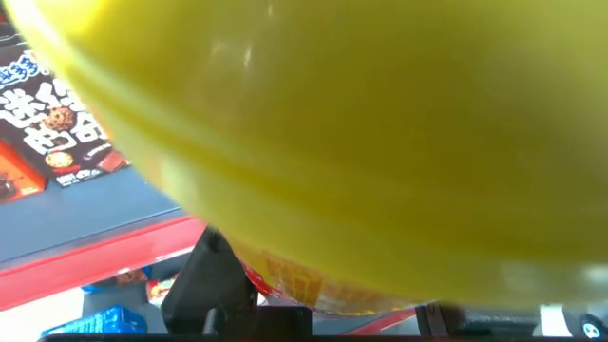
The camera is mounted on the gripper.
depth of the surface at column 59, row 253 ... 286 millimetres
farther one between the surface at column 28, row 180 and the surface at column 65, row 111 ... The surface at column 28, row 180
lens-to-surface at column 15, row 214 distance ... 307 millimetres
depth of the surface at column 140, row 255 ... 306 millimetres
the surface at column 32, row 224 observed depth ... 300 millimetres
